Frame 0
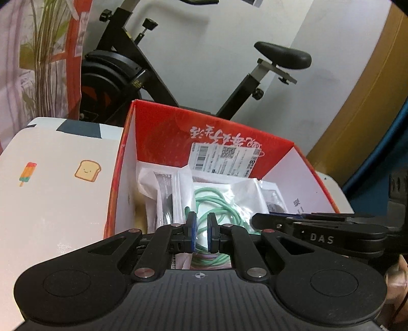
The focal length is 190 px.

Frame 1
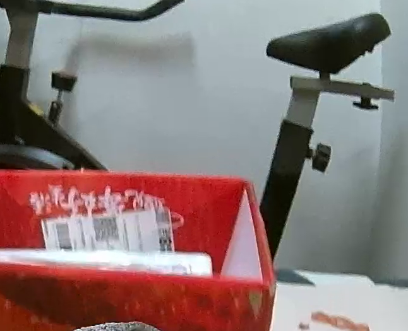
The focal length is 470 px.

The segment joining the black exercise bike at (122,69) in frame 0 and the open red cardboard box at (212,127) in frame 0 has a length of 53.0 cm.
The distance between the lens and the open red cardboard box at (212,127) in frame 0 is 28.7 cm.
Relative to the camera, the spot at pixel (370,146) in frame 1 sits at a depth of 116.0 cm.
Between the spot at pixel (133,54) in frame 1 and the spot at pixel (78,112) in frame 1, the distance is 21.9 cm.
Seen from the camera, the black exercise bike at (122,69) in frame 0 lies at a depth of 58.7 cm.
